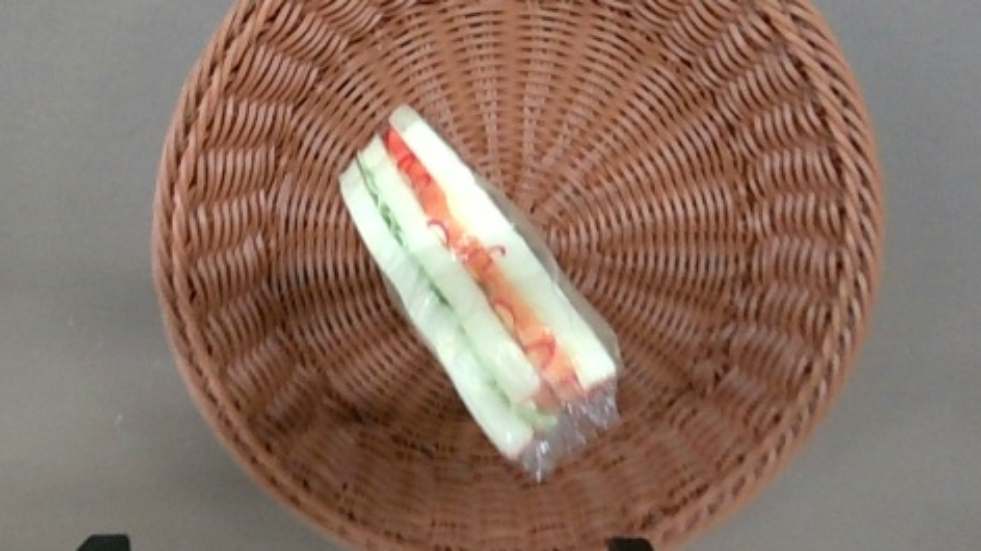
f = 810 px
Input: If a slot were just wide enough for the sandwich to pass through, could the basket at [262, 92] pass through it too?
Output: No
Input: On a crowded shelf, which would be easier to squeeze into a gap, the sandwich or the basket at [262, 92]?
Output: The sandwich
